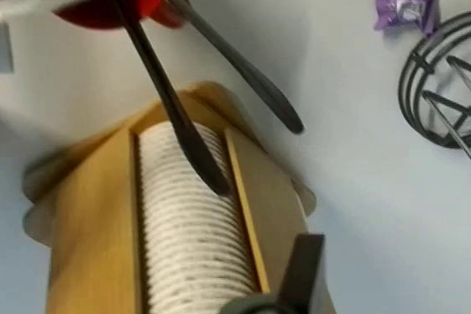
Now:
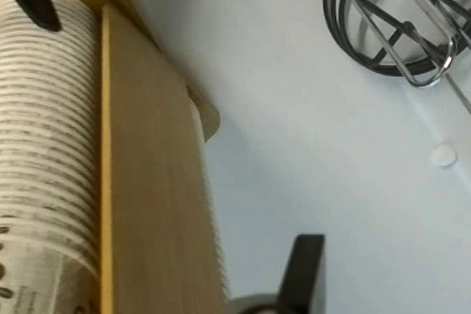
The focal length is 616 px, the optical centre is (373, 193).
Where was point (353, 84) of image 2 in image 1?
[423, 157]
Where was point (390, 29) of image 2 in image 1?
[456, 114]
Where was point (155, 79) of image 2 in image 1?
[270, 184]
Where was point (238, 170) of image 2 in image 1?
[329, 236]
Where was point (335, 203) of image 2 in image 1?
[412, 253]
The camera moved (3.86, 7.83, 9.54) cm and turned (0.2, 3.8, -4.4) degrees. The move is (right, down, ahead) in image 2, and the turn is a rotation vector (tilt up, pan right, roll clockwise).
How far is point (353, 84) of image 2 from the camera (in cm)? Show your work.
In image 1: (423, 157)
Lens distortion: small
With the camera's turn undone = (423, 157) rotated by (-0.2, -3.8, 4.4) degrees = (385, 162)
Shift in y = 162 - 84 = 78 px
Pixels from centre = 162 - 193 = -31 px
Depth = (focal length * move down - pixels from centre * move ahead) / shift = (616 * 7.83 - (-31) * 9.54) / 78 = (4823.28 - (-295.74)) / 78 = 5119.02 / 78 = 65.6 cm
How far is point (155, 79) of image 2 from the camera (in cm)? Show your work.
In image 1: (270, 184)
Lens distortion: small
With the camera's turn undone = (270, 184) rotated by (-0.2, -3.8, 4.4) degrees = (228, 176)
Shift in y = 176 - 79 = 97 px
Pixels from centre = 176 - 193 = -17 px
Depth = (focal length * move down - pixels from centre * move ahead) / shift = (616 * 7.83 - (-17) * 9.54) / 97 = (4823.28 - (-162.18)) / 97 = 4985.46 / 97 = 51.4 cm
